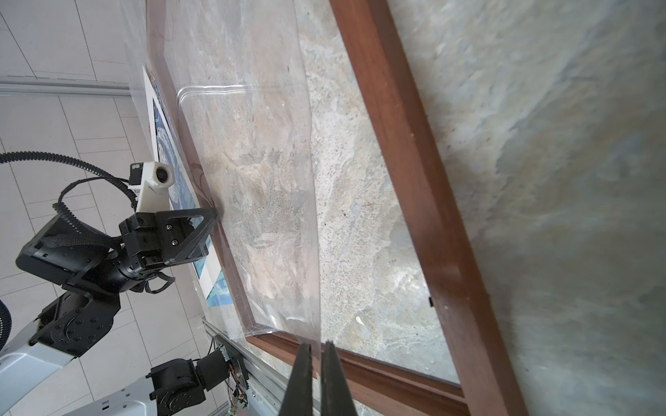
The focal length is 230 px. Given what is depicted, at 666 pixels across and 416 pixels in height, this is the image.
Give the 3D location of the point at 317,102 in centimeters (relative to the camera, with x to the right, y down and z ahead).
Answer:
(-0.2, -6.8, 13.8)

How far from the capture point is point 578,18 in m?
0.061

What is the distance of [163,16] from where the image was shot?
0.302 m

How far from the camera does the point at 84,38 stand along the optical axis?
0.574 metres

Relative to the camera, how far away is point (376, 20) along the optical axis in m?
0.088

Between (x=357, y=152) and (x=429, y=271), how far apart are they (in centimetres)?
6.7

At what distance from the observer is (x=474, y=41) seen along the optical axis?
77mm

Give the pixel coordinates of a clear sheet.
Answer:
[252, 180]

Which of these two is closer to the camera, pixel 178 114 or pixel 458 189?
pixel 458 189

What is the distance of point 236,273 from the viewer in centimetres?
34.1

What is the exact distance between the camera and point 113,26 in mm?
567

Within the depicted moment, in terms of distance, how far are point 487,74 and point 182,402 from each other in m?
0.614

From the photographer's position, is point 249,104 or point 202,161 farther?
point 202,161

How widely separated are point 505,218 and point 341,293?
0.112m

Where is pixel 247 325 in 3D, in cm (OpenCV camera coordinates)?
(-10.7, 13.6, 33.7)

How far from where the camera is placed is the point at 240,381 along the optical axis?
47.6 cm

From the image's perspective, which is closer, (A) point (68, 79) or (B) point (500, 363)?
(B) point (500, 363)

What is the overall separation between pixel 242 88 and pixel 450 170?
184mm
